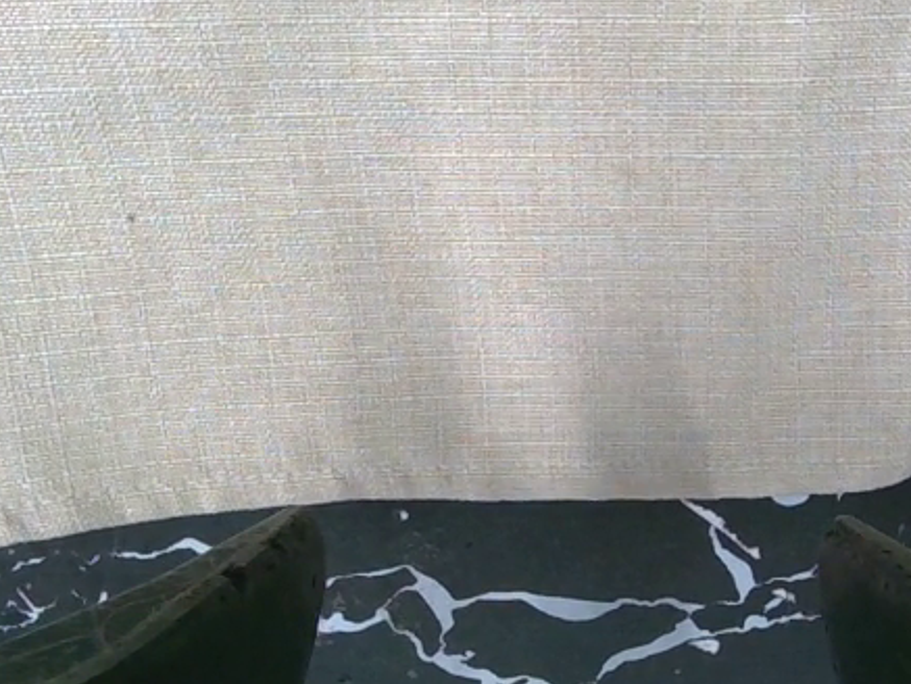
Question: If we only count the gripper's forward direction, how far is the plain tan woven cloth at (244,209) from the fingertips? Measure in metres. Round it. Return JSON.
Answer: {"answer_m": 0.07}

Question: Find the left/right offset of the plain tan woven cloth at (244,209) relative to the tips of the gripper. Measure in metres. Round it. Return JSON. Positive means right.
Answer: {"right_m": -0.07}

